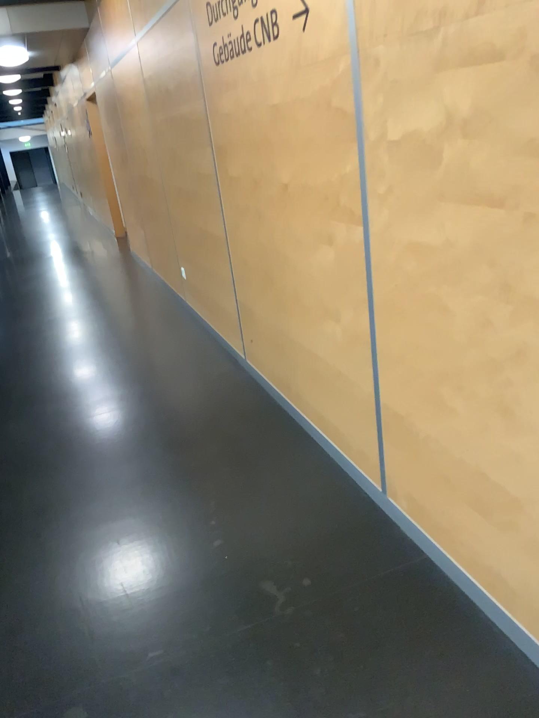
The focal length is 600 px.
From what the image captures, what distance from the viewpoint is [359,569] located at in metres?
1.98

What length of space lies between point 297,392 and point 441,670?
59.0 inches

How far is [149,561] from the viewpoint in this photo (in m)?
2.14

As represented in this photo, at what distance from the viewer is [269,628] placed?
1.79m

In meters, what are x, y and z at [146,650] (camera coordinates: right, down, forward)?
(-0.36, 0.89, 1.77)

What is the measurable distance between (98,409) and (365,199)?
2.18 m

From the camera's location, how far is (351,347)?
220 centimetres

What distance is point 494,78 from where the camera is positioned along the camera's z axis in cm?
122

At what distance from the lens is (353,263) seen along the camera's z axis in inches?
79.0

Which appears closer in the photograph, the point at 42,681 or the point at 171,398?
the point at 42,681

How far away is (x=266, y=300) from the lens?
9.76 feet

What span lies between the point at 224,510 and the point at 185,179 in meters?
2.44

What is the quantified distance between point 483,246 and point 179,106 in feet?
9.26

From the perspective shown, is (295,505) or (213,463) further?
(213,463)

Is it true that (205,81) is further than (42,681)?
Yes

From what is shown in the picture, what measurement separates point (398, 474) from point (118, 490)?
1.24 metres

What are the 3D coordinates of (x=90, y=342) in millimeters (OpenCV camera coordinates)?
(-1360, -68, 4555)

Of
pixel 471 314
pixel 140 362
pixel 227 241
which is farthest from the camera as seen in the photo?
pixel 140 362

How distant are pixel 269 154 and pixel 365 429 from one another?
3.88 feet

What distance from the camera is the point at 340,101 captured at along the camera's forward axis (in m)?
1.81

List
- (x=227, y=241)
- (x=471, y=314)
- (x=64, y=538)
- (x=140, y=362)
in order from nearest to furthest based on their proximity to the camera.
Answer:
(x=471, y=314)
(x=64, y=538)
(x=227, y=241)
(x=140, y=362)

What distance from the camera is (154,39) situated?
394 cm

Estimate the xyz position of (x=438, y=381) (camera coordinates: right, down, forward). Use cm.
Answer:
(48, 9, 169)
